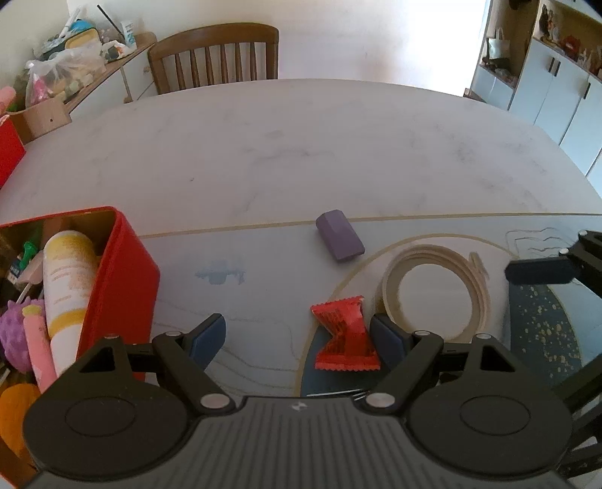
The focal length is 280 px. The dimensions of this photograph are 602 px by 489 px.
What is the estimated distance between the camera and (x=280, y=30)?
76.9 cm

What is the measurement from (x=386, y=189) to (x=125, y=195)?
0.250 metres

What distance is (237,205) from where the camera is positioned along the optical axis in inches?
8.93

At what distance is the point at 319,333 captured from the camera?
166 mm

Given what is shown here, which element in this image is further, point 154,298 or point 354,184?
point 354,184

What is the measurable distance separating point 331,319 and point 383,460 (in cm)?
11.9

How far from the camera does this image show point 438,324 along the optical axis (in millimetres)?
154

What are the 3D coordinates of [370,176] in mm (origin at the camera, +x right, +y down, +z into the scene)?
(66, -69, 248)

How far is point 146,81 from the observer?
2.317ft

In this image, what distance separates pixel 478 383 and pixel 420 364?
0.072 feet

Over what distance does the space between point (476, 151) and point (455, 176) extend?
0.281 ft

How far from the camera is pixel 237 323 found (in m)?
0.169

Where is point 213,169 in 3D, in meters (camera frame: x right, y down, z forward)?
(-0.081, -0.079, 0.255)

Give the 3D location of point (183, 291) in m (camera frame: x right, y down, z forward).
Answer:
(-0.079, 0.027, 0.181)

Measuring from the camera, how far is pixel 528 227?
218 millimetres

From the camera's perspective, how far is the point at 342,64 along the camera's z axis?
89.4 centimetres

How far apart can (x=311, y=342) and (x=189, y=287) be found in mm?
90

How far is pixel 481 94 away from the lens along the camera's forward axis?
201.4cm

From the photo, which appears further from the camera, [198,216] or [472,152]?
[472,152]

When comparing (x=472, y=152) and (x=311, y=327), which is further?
(x=472, y=152)

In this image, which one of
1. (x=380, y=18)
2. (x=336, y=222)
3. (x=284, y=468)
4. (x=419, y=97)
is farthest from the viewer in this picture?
(x=380, y=18)

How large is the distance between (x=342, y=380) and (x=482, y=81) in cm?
303.8

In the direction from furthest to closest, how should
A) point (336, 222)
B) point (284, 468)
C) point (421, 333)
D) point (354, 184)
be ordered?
point (354, 184) > point (336, 222) > point (421, 333) > point (284, 468)
